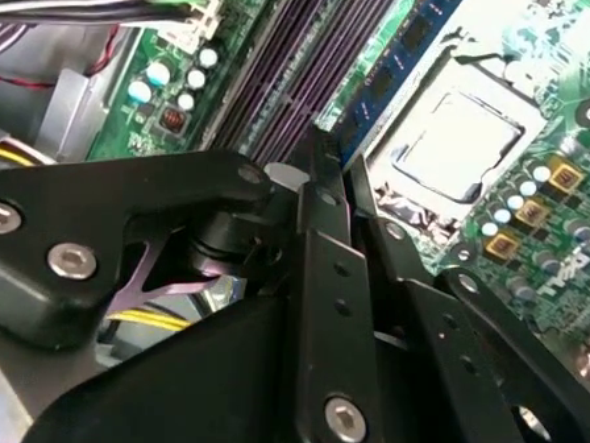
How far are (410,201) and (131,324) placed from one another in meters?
0.151

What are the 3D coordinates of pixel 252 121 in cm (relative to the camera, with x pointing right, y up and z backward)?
(-1.6, 3.6, -18.8)

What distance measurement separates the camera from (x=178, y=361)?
7.0cm

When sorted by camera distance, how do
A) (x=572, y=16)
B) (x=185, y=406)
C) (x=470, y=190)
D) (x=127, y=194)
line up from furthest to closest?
(x=470, y=190), (x=572, y=16), (x=127, y=194), (x=185, y=406)

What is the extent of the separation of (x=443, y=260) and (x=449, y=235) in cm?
1.5

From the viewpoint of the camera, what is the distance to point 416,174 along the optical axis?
20.0cm

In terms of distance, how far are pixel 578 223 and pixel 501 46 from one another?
0.084m

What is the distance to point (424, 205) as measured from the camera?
20.7 cm

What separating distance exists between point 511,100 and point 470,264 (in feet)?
0.246

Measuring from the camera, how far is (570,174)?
7.77 inches

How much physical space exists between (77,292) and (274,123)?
0.130m

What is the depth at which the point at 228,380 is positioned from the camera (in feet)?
0.233

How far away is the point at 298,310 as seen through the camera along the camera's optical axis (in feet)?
0.265

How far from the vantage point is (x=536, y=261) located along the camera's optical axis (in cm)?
22.7

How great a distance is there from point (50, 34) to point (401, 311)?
0.554ft

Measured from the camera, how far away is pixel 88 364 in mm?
72

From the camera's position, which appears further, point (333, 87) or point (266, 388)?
point (333, 87)

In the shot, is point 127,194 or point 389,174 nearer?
point 127,194

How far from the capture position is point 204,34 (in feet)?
0.522

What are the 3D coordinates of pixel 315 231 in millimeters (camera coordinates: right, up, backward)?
(4, -2, -107)

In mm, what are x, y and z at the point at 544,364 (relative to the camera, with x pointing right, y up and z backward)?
(49, -28, -104)

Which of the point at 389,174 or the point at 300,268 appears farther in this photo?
the point at 389,174

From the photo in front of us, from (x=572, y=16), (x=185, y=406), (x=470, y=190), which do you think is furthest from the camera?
(x=470, y=190)
